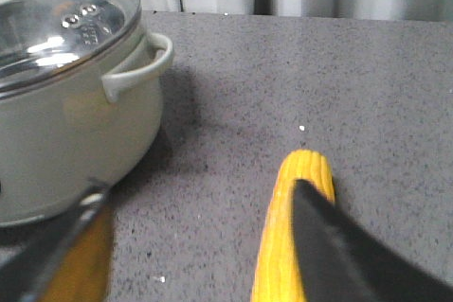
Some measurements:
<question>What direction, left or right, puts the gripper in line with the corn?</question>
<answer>Right</answer>
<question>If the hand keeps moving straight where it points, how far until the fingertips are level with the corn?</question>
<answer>109 mm</answer>
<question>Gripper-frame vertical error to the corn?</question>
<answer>135 mm down</answer>
